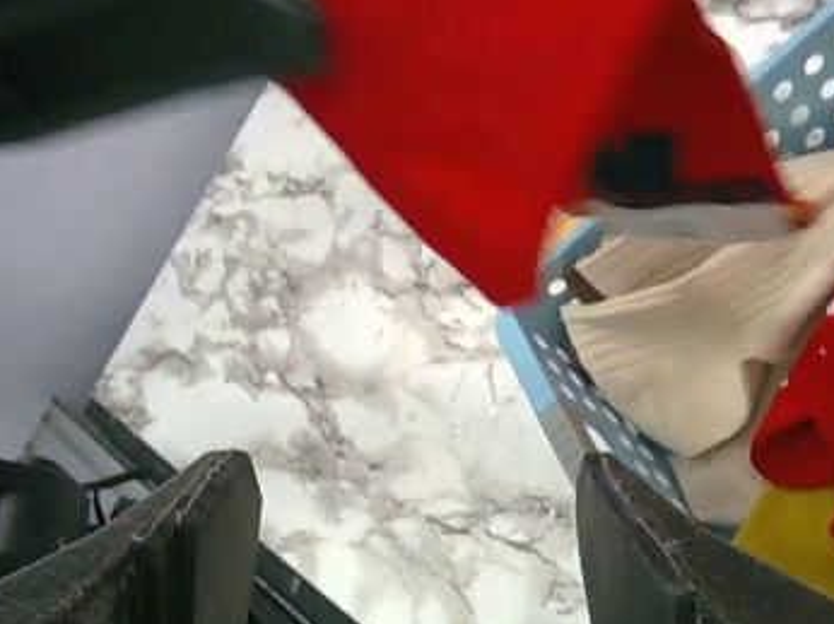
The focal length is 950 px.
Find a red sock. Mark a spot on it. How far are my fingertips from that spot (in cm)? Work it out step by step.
Where the fingertips would meet: at (411, 475), depth: about 14.9 cm
Red sock: at (524, 68), depth: about 17.1 cm
Forward = object depth - fingertip depth = 17.1 - 14.9 = 2.2 cm
Right of the fingertips: about 2.0 cm
Down from the fingertips: about -7.1 cm
Distance = sqrt(forward^2 + right^2 + down^2) = sqrt(2.2^2 + 2.0^2 + (-7.1)^2) = 7.7 cm
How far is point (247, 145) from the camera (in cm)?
80.3
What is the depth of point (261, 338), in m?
0.667
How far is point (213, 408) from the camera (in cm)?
66.9
